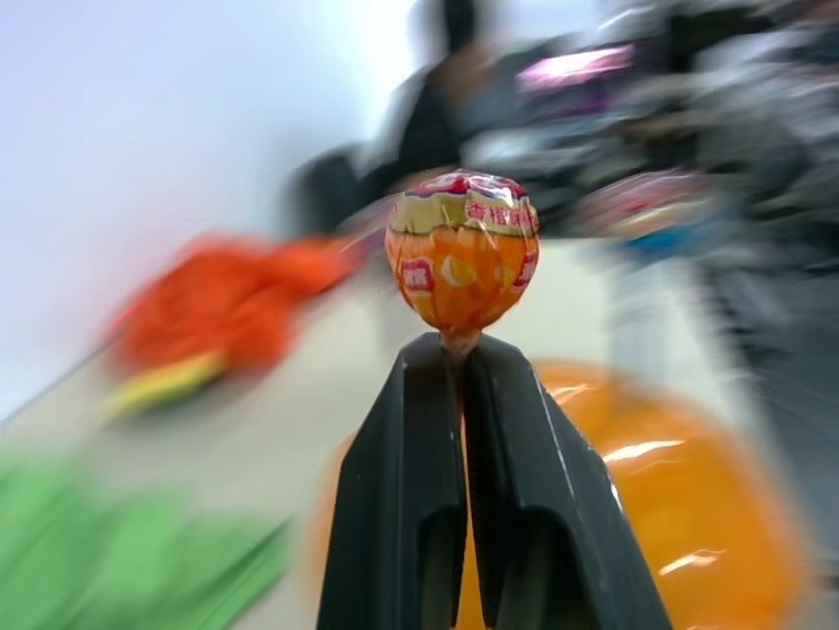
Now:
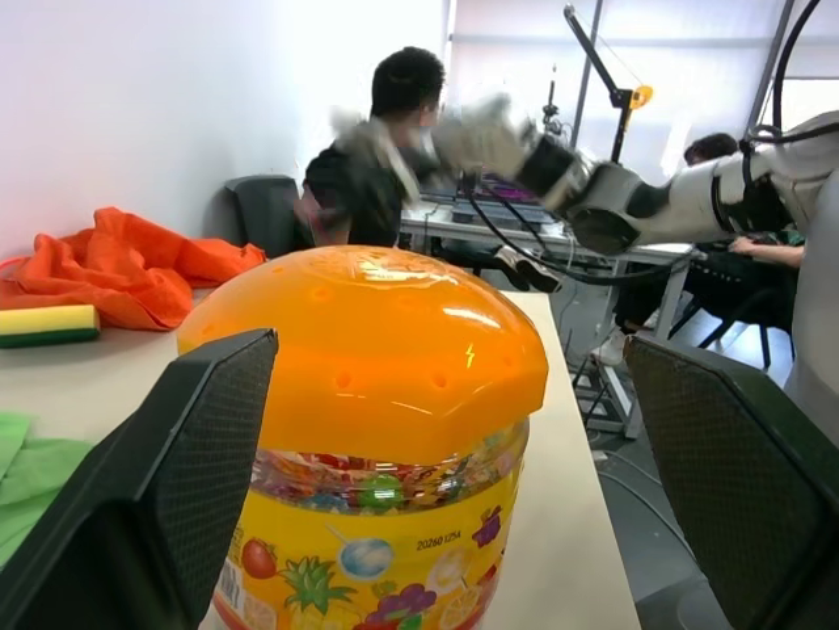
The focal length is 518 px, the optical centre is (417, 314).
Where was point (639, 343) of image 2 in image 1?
on the gripper
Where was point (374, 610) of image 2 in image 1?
out of view
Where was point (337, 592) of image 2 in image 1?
out of view
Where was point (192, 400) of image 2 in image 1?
on the gripper
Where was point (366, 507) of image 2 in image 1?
out of view
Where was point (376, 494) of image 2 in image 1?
out of view
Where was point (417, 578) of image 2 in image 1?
out of view
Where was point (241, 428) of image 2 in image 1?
on the gripper
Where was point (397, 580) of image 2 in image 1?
out of view
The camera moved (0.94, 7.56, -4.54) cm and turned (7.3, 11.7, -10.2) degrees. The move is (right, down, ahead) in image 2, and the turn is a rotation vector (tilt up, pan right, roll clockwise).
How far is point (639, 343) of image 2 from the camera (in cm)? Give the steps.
In image 1: it moves with the camera, so can't triangulate
Depth ~ 9.9 cm
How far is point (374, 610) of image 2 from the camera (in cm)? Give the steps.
In image 1: out of view, so can't triangulate
Depth ~ 18.1 cm
